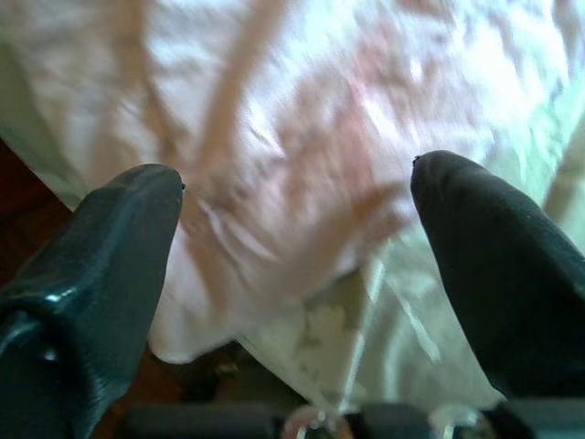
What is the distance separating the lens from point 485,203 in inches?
2.79

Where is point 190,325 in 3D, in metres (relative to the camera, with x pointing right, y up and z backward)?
(-0.036, -0.040, -0.134)

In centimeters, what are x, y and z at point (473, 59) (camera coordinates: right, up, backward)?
(6.1, 5.2, -12.0)

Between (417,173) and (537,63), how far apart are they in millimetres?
71

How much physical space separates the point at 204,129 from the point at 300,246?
0.160 feet

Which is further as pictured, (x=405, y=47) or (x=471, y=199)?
(x=405, y=47)

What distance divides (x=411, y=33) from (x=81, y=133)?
119 mm

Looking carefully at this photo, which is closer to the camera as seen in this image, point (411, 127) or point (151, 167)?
point (151, 167)

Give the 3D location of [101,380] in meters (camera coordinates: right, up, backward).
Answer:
(-0.032, -0.028, -0.061)

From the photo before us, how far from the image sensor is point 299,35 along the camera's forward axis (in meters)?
0.11

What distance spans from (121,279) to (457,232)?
69 mm

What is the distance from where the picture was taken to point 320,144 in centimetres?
11.3

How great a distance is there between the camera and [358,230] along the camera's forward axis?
11.9 cm

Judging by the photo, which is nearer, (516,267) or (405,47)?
(516,267)

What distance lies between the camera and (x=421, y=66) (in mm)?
117

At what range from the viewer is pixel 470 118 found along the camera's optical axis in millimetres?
120

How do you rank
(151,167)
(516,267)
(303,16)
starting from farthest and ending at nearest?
1. (303,16)
2. (151,167)
3. (516,267)

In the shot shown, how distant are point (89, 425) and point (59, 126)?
11.4 cm

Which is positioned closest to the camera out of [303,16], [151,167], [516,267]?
[516,267]

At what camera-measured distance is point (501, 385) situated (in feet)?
0.23

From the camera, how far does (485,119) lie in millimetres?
121

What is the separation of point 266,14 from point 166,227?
0.241 ft

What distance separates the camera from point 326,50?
0.365 ft
